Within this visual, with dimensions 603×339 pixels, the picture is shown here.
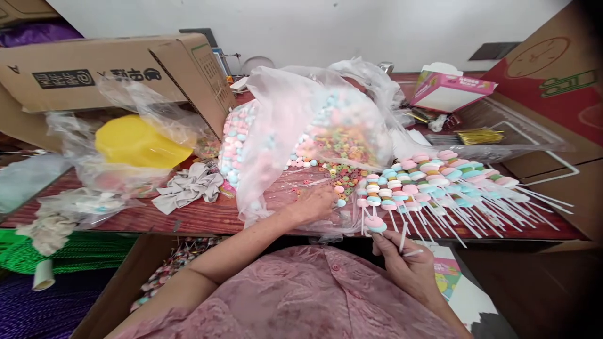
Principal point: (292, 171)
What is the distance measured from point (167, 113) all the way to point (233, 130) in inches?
5.94

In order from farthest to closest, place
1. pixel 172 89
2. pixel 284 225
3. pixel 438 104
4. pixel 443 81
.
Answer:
pixel 438 104 → pixel 443 81 → pixel 172 89 → pixel 284 225

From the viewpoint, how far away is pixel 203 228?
0.354 meters

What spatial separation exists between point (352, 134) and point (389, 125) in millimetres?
129

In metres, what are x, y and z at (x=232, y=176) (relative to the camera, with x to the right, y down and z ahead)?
(-0.158, 0.017, 0.388)

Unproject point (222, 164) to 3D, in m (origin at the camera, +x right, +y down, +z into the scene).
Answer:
(-0.191, -0.022, 0.404)

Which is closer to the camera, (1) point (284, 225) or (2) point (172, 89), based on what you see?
(1) point (284, 225)

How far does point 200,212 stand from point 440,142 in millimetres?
741

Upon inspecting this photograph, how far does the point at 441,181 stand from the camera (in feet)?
0.973

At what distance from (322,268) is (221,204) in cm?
29.2

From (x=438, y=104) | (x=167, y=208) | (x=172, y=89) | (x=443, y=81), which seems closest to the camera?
(x=172, y=89)

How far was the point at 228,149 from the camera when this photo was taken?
405 mm

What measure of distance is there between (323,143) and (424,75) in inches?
19.47

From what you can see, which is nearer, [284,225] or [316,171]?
[284,225]

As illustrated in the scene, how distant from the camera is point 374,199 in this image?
347 millimetres

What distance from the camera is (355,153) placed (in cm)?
39.9

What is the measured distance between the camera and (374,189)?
14.15 inches

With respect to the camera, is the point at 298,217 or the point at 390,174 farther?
the point at 390,174

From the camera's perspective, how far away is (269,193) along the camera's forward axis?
1.334 ft

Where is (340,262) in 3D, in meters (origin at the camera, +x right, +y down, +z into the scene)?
(0.084, 0.214, 0.263)

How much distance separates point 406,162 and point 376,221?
218 mm

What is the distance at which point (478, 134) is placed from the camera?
0.442 meters

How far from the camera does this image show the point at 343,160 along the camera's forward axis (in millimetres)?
391
